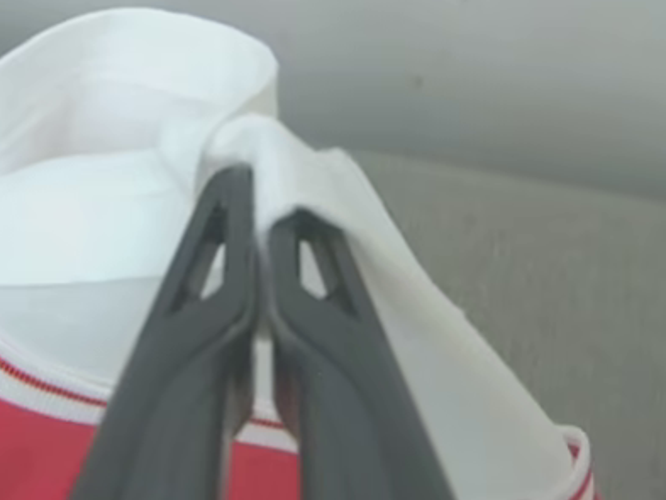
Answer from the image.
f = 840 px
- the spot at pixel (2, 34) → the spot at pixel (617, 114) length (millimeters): 447
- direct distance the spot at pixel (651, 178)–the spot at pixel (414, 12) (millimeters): 190
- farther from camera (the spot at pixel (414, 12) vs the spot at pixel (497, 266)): spot at pixel (414, 12)
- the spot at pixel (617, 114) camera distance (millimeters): 478
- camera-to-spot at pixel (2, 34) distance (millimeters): 610
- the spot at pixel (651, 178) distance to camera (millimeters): 525
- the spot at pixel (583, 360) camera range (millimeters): 357
